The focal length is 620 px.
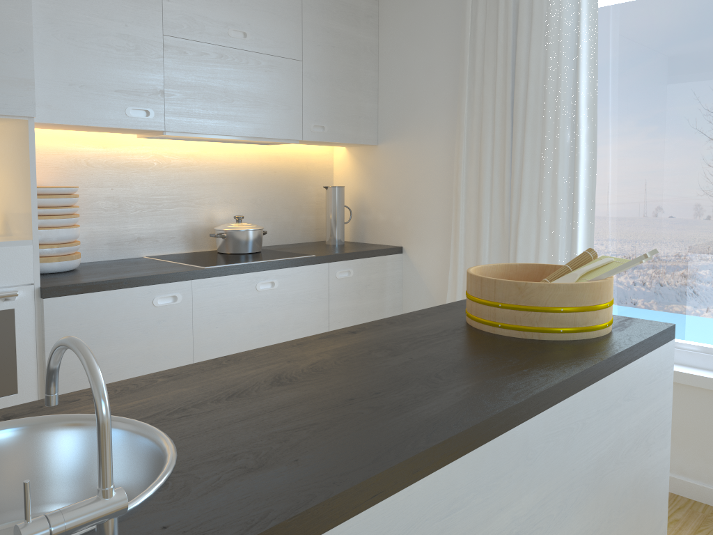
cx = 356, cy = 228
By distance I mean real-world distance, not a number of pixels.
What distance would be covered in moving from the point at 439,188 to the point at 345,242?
2.45 ft

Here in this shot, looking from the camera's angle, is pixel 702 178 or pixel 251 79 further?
pixel 251 79

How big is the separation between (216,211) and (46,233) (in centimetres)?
103

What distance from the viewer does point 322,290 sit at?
3.18 m

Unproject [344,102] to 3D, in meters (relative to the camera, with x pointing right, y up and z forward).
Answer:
(-0.07, 0.72, 3.50)

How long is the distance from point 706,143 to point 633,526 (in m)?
1.72

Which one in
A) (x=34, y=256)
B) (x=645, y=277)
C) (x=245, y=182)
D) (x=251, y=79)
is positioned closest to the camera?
(x=34, y=256)

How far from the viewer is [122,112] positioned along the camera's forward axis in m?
2.58

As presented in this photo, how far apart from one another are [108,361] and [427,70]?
7.26ft

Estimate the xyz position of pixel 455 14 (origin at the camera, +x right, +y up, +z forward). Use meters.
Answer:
(0.53, 1.14, 3.29)

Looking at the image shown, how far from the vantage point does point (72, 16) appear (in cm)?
241

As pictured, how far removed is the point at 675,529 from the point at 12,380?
8.26 feet

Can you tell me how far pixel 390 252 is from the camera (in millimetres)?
3551

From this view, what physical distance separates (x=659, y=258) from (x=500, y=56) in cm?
120

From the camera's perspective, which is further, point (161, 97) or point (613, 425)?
point (161, 97)

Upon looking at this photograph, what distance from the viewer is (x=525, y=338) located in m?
1.48

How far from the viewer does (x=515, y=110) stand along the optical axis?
296cm

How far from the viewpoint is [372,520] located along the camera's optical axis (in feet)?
2.60

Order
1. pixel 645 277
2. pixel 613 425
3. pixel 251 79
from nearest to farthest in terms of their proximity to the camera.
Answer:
pixel 613 425
pixel 645 277
pixel 251 79

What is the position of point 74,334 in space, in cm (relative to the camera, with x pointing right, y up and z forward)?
(-105, -39, 228)

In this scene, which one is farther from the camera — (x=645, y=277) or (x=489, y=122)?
(x=489, y=122)

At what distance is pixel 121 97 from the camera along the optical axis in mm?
2571

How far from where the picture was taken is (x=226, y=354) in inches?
109
